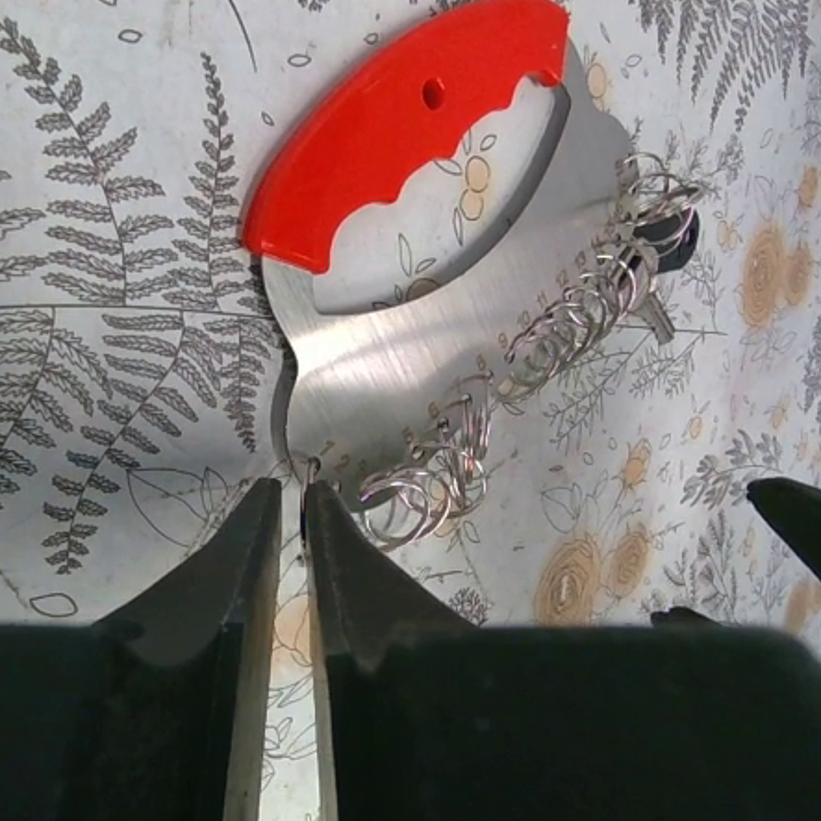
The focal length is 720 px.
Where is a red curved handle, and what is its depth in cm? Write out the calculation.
Position in the image: (399, 117)
Opposite edges: (357, 68), (431, 159)
Apparent size = √((431 − 357)² + (159 − 68)²) = 117 px
Actual size ≈ 2.7 cm
Depth = focal length × actual size ÷ apparent size = 720 × 2.7 ÷ 117 = 16.6 cm
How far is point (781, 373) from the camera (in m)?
0.337
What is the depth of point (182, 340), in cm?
13.9
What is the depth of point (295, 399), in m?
0.157
